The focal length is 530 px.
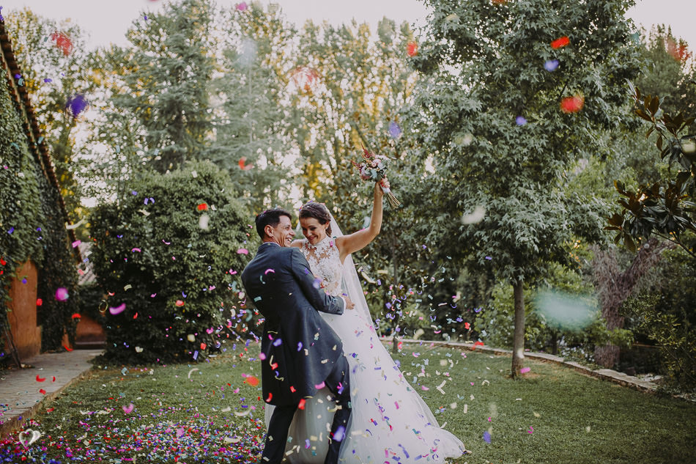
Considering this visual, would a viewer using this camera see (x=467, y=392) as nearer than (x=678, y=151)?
No

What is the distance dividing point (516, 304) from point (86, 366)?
7.73m

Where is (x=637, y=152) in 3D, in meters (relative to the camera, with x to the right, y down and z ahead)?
(7.80, -2.13, 14.23)

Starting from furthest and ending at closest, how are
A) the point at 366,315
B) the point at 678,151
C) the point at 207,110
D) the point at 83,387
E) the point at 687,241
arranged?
the point at 207,110 > the point at 83,387 > the point at 687,241 > the point at 366,315 > the point at 678,151

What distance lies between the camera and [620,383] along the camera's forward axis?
7391 mm

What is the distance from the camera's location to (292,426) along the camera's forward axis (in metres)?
3.90

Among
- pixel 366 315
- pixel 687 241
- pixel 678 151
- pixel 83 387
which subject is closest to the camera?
pixel 678 151

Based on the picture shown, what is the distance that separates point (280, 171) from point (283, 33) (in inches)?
270

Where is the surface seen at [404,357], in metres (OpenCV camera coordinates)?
(1.15, 2.58, 10.89)

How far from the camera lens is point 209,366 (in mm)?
10211

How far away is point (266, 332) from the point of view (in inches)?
141

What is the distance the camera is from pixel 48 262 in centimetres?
1211

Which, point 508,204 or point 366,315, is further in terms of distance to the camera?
point 508,204

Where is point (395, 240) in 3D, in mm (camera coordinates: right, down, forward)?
(1059, 194, 11672)

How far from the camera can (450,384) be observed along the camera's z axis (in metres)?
7.84

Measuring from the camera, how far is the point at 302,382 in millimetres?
3346

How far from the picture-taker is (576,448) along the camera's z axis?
453 centimetres

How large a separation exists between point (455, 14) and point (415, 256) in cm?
549

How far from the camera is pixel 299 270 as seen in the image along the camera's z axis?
3.33 metres

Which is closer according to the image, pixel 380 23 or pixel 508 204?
pixel 508 204

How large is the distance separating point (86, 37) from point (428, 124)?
19.6 meters

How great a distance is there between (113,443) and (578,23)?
24.5 feet

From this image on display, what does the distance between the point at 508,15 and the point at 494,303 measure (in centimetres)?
646
